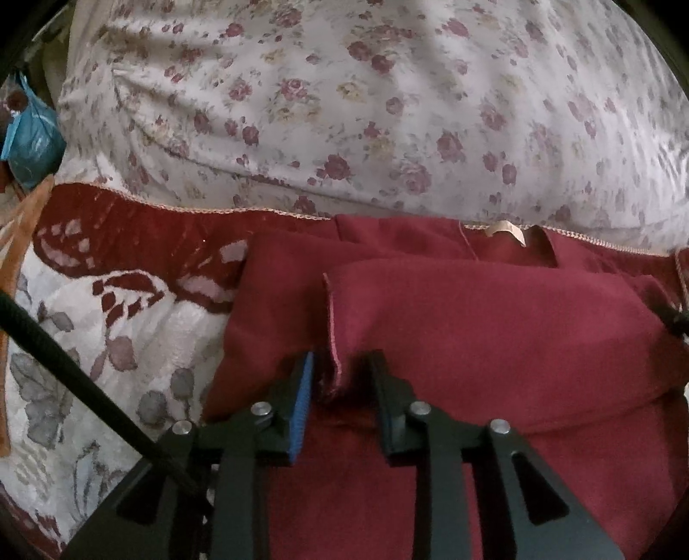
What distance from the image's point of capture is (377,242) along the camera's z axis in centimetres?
20.1

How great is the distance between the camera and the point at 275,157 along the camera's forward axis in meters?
0.235

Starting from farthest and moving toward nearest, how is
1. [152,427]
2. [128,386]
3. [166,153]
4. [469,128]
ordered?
1. [166,153]
2. [469,128]
3. [128,386]
4. [152,427]

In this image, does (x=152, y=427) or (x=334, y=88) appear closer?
(x=152, y=427)

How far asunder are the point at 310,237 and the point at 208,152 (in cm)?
17.5

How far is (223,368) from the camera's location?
12.2 centimetres

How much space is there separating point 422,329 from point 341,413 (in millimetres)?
53

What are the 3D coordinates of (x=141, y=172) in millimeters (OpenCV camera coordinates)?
(-265, -155, 251)

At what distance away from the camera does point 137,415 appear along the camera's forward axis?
0.113 meters

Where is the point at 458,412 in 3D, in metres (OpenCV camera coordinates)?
(0.051, 0.054, 0.099)

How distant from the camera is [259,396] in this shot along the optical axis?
0.107 m

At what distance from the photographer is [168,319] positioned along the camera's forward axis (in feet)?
0.528

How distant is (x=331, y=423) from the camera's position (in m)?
0.114

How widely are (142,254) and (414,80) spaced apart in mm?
335

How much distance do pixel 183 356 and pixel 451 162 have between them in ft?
0.893

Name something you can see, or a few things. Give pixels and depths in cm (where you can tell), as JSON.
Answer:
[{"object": "black cable", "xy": [86, 384]}, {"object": "tan neck label", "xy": [514, 231], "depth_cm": 20.7}, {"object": "blue bag", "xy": [30, 142]}, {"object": "dark red garment", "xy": [495, 328], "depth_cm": 11.3}]

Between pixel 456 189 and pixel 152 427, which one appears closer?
pixel 152 427

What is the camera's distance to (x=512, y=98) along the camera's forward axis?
17.1 cm
